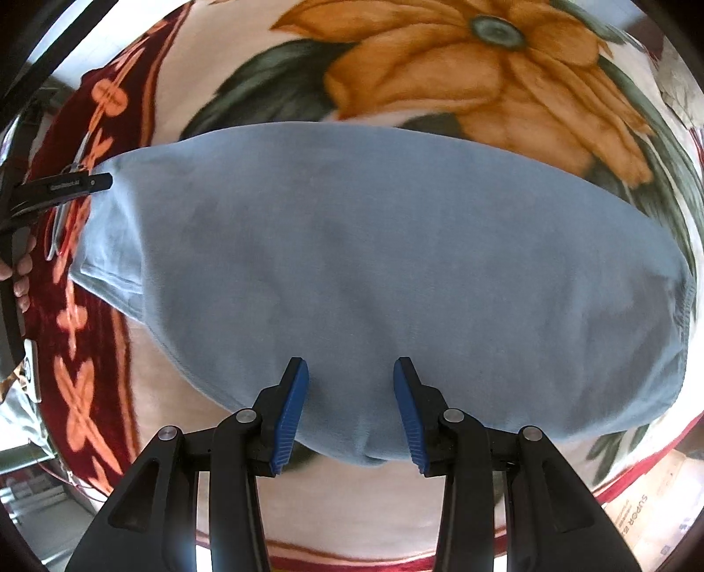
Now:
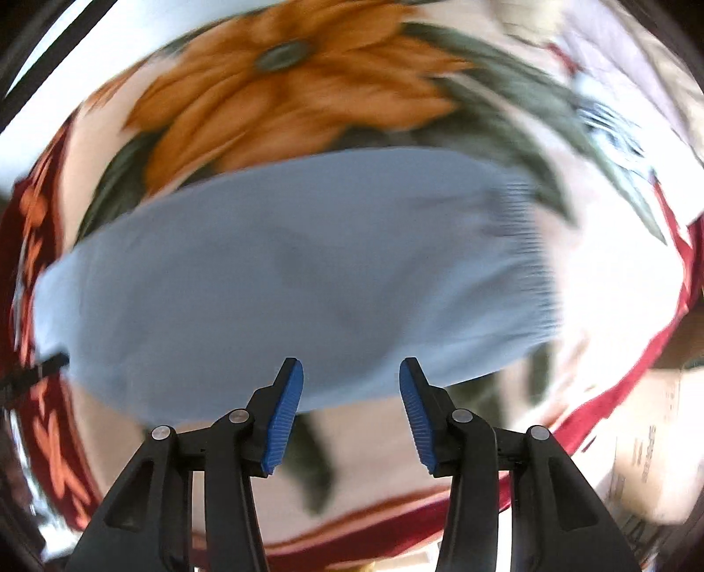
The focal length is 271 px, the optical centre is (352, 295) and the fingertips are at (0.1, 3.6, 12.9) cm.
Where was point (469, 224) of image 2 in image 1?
[671, 308]
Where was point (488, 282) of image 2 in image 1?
[671, 362]
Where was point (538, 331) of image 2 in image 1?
[671, 403]
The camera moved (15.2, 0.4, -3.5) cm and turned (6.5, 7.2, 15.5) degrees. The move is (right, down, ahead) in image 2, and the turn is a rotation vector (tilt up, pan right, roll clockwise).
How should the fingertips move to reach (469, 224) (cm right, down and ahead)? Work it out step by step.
In image 1: (671, 308)
Lens distortion: too large to triangulate
Depth ≈ 16.2 cm
Right of the camera ≈ 7.7 cm
Down from the camera ≈ -4.7 cm
Offset = (right, down, depth) - fingertips = (7.7, -4.7, 16.2) - (0.1, 3.6, 12.9) = (7.6, -8.3, 3.3) cm
Between the fingers? no
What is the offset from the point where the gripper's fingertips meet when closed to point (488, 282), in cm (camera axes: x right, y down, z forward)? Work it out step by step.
In image 1: (671, 362)
Lens distortion: too large to triangulate
Depth ≈ 14.8 cm
Right of the camera ≈ 8.2 cm
Down from the camera ≈ -0.8 cm
Offset = (right, down, depth) - fingertips = (8.2, -0.8, 14.8) - (0.1, 3.6, 12.9) = (8.1, -4.4, 1.9) cm
Between the fingers? no
